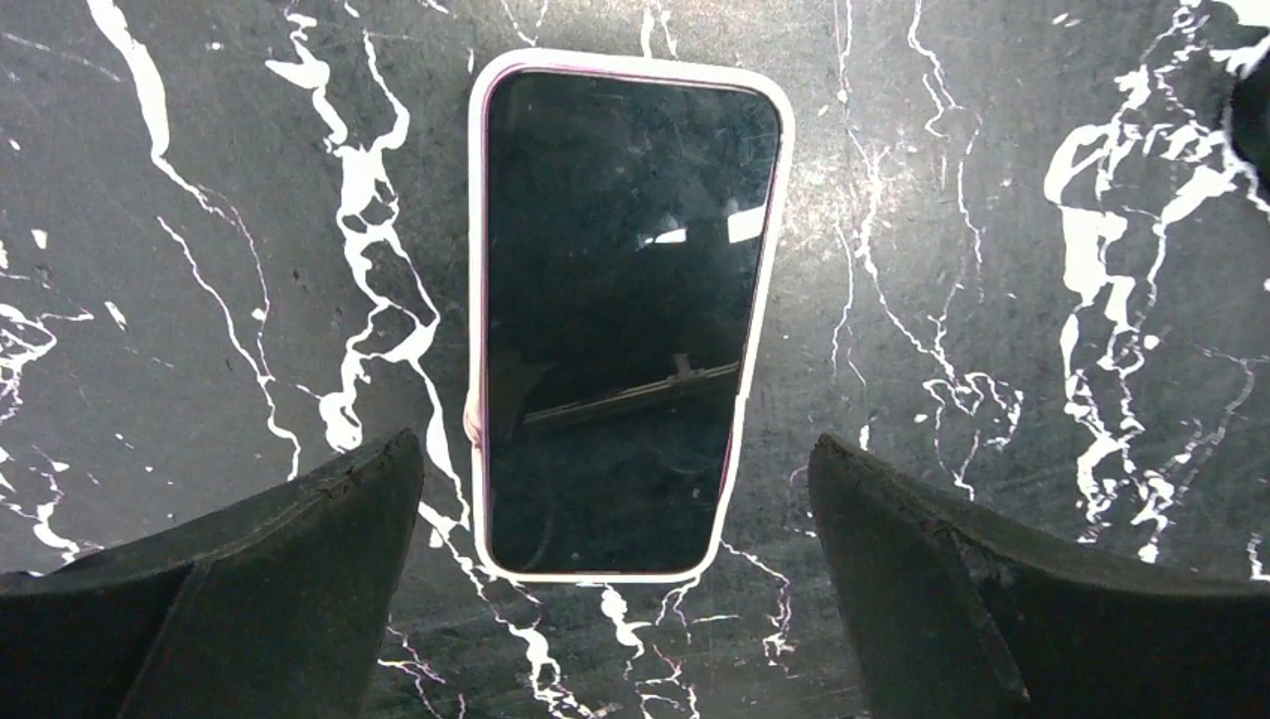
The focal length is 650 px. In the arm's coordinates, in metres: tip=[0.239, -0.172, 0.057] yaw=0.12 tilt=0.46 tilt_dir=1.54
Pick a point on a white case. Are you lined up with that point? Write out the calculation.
White case: pixel (548, 60)
Where the gripper would land: (606, 386)
Offset right in the picture ≈ -0.013 m
Offset up in the picture ≈ 0.080 m
Picture right, in the arm's axes = (cos(yaw), sin(yaw)) = (cos(0.12), sin(0.12)) = (0.993, 0.120)
Picture up, in the arm's axes = (-sin(yaw), cos(yaw)) = (-0.120, 0.993)
Move = offset right · picture right + offset up · picture up = -0.013 · (0.993, 0.120) + 0.080 · (-0.120, 0.993) = (-0.023, 0.078) m
New position = tip + move = (0.239, -0.172) + (-0.023, 0.078) = (0.216, -0.094) m
Distance to move = √((-0.023)² + 0.078²) = 0.081 m
Lined up (within 0.02 m)? 0.081 ≥ 0.02, so no
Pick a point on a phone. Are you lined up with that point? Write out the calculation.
Phone: pixel (628, 149)
Where the gripper would land: (606, 386)
Offset right in the picture ≈ 0.005 m
Offset up in the picture ≈ 0.062 m
Picture right, in the arm's axes = (cos(yaw), sin(yaw)) = (cos(0.12), sin(0.12)) = (0.993, 0.120)
Picture up, in the arm's axes = (-sin(yaw), cos(yaw)) = (-0.120, 0.993)
Move = offset right · picture right + offset up · picture up = 0.005 · (0.993, 0.120) + 0.062 · (-0.120, 0.993) = (-0.002, 0.062) m
New position = tip + move = (0.239, -0.172) + (-0.002, 0.062) = (0.237, -0.110) m
Distance to move = √((-0.002)² + 0.062²) = 0.062 m
Lined up (within 0.02 m)? 0.062 ≥ 0.02, so no
